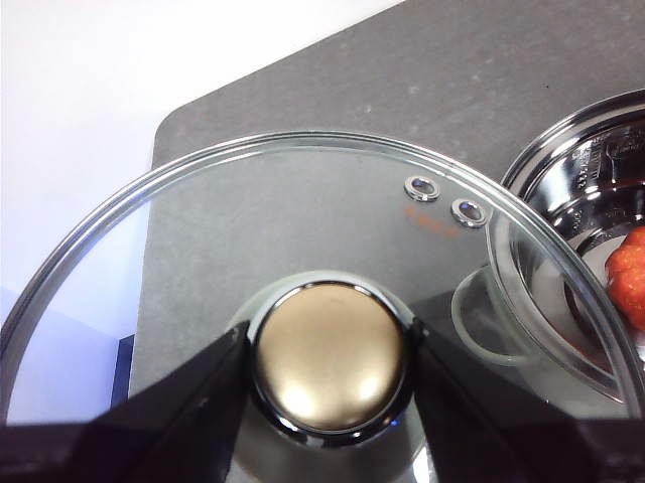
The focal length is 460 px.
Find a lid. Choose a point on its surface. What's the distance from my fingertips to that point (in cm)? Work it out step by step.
Where the fingertips would meet: pixel (329, 334), depth ~ 13.3 cm
Lid: pixel (341, 242), depth ~ 54.6 cm
Forward = object depth - fingertip depth = 54.6 - 13.3 = 41.3 cm
Right of the fingertips ~ 1.3 cm
Down from the fingertips ~ -2.7 cm
Straight-line distance = sqrt(forward**2 + right**2 + down**2) = sqrt(41.3**2 + 1.3**2 + (-2.7)**2) = 41.4 cm
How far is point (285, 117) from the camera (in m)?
0.724
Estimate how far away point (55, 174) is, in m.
0.872
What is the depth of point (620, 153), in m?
0.354
